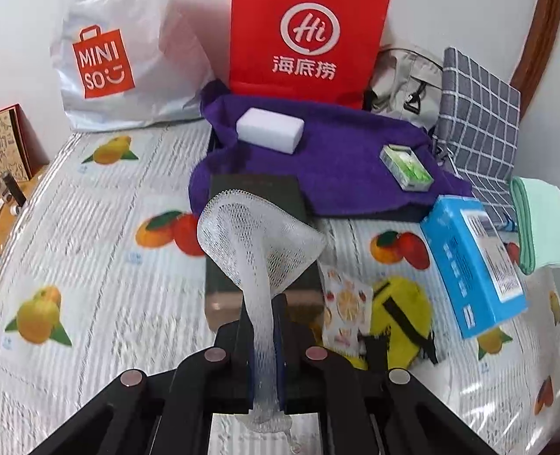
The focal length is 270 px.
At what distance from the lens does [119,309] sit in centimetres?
19.7

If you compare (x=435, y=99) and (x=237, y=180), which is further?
(x=435, y=99)

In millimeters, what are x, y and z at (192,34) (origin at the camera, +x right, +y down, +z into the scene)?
(-119, -276, 294)

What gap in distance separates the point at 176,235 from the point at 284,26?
0.319 metres

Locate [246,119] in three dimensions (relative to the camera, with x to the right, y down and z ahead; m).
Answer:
(-0.043, -0.142, 0.333)

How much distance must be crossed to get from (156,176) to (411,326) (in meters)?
0.320

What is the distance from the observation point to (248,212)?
0.134 meters

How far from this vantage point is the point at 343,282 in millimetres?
199

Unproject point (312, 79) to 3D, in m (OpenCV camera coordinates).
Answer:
(0.053, -0.232, 0.375)

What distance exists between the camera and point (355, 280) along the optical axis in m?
0.215

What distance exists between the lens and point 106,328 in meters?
0.184

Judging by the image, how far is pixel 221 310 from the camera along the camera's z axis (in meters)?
0.161

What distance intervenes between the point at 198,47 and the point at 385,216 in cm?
34.7

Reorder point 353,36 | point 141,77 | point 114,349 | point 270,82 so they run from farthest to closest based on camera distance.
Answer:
point 270,82
point 353,36
point 141,77
point 114,349

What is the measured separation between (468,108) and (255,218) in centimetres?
44.3

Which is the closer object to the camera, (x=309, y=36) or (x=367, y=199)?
(x=367, y=199)

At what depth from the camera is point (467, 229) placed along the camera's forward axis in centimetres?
24.4

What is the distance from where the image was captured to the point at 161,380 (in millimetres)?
64

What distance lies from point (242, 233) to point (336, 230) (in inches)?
7.05

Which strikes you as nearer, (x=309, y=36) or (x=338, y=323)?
(x=338, y=323)

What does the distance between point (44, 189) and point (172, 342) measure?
0.923ft

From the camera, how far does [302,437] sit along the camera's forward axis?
0.160m

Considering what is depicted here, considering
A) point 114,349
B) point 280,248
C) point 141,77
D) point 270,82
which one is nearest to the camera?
point 280,248
